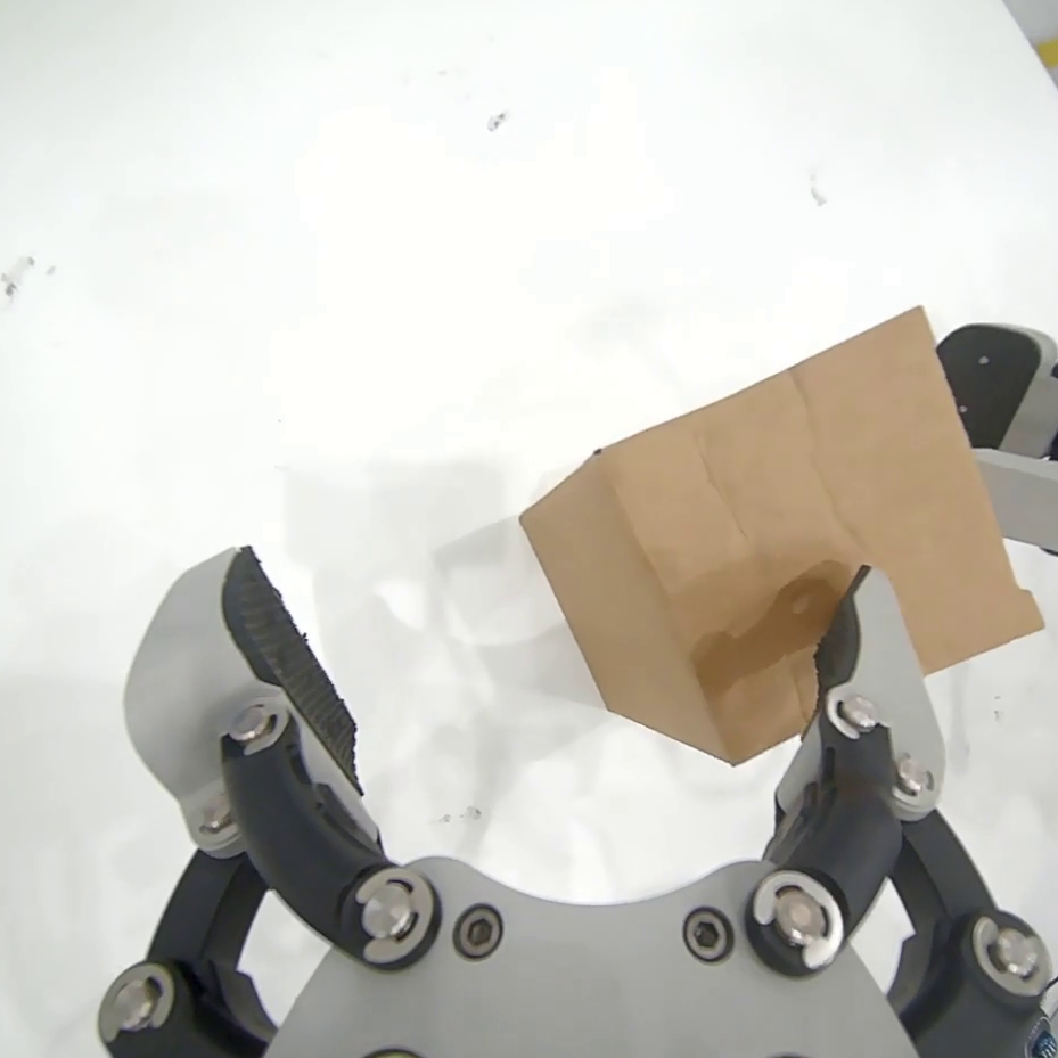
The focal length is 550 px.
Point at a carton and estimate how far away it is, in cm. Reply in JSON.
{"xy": [793, 489], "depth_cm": 11.6}
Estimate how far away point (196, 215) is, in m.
0.171
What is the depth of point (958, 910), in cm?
7.0
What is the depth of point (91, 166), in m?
0.161
